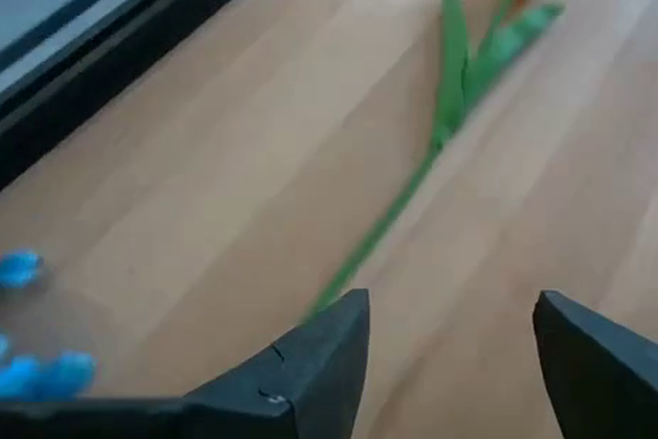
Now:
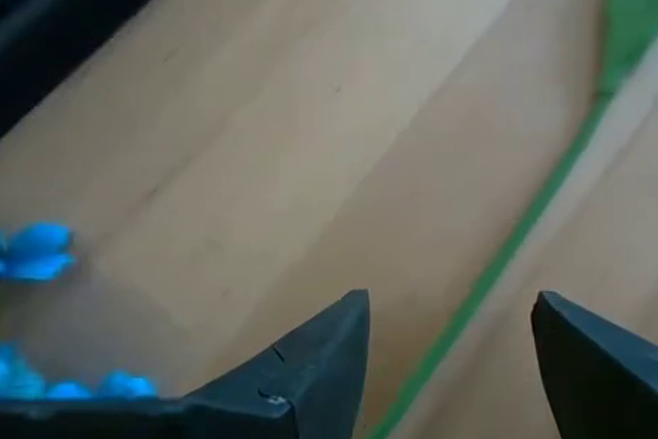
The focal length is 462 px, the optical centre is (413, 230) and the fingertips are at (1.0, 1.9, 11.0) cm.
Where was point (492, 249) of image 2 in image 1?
[350, 255]
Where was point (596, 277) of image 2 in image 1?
[428, 271]
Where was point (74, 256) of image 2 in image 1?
[41, 271]
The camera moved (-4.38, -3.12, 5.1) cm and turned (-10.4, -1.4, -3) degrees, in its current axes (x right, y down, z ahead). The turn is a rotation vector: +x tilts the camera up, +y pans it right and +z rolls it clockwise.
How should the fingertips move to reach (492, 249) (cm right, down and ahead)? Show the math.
Match in image 1: (350, 255)
Lens distortion: small
With the camera's turn undone = (350, 255) rotated by (10.4, 1.4, 3) degrees = (362, 168)
Disparity in x = 362 - 492 = -130 px
Pixels from centre = 362 - 413 = -51 px
Depth = (focal length * move right - pixels from centre * move ahead) / disparity = (462 * (-4.38) - (-51) * 5.1) / (-130) = (-2023.56 - (-260.1)) / (-130) = -1763.46 / (-130) = 13.6 cm
Right of the camera = (x - centre x) * depth / focal length = (492 - 413) * 13.6 / 462 = 2.3 cm
Down from the camera = (y - centre y) * depth / focal length = (249 - 230) * 13.6 / 462 = 0.6 cm
From the fingertips = (right, down, depth) - fingertips = (2.3, 0.6, 13.6) - (1.0, 1.9, 11.0) = (1.3, -1.3, 2.6) cm
Would the fingertips close on that exact spot? no
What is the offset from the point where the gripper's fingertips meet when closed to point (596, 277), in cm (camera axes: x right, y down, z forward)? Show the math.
Match in image 1: (428, 271)
Lens distortion: small
With the camera's turn undone = (428, 271) rotated by (10.4, 1.4, 3) degrees = (439, 188)
Disparity in x = 439 - 596 = -157 px
Pixels from centre = 439 - 413 = 26 px
Depth = (focal length * move right - pixels from centre * move ahead) / disparity = (462 * (-4.38) - 26 * 5.1) / (-157) = (-2023.56 - 132.6) / (-157) = -2156.16 / (-157) = 13.7 cm
Right of the camera = (x - centre x) * depth / focal length = (596 - 413) * 13.7 / 462 = 5.4 cm
Down from the camera = (y - centre y) * depth / focal length = (277 - 230) * 13.7 / 462 = 1.4 cm
From the fingertips = (right, down, depth) - fingertips = (5.4, 1.4, 13.7) - (1.0, 1.9, 11.0) = (4.4, -0.5, 2.7) cm
Would the fingertips close on that exact spot? no
